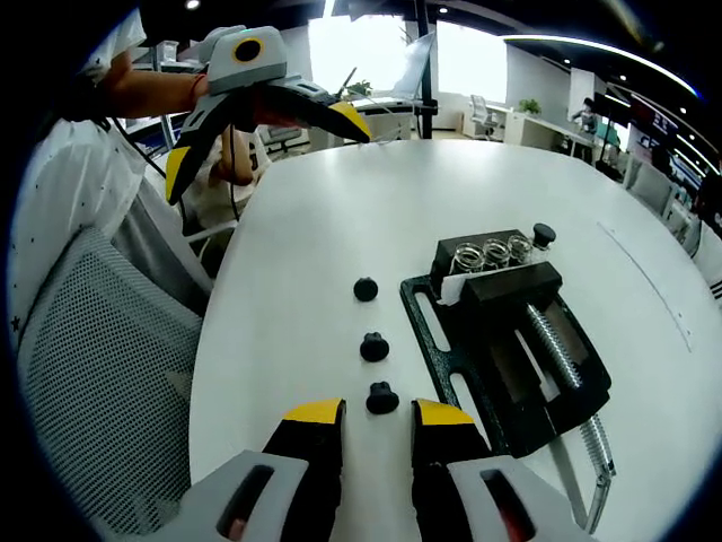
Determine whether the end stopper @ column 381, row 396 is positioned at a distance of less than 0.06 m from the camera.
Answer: No.
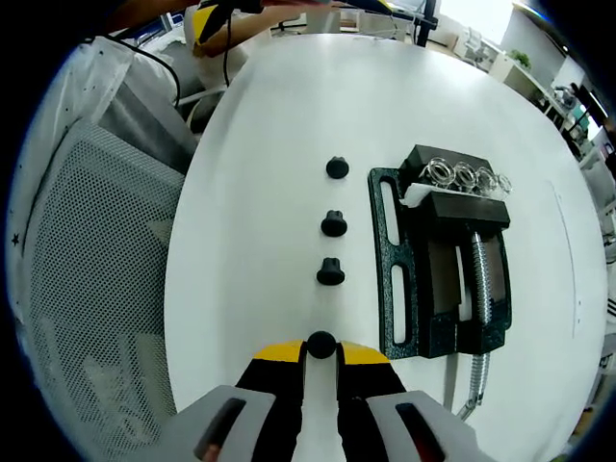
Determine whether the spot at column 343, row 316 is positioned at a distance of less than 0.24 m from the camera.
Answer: Yes.
